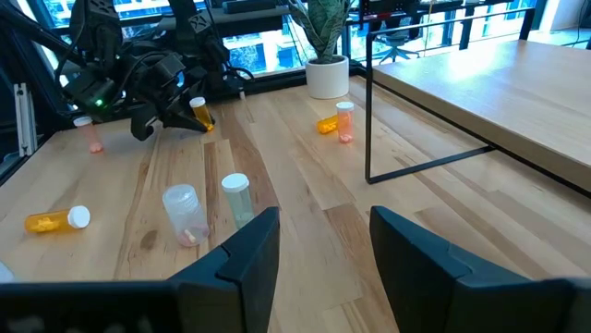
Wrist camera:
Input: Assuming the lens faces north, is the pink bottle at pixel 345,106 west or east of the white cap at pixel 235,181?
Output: East
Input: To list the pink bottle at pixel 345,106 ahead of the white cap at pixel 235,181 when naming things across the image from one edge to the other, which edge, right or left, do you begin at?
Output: Right
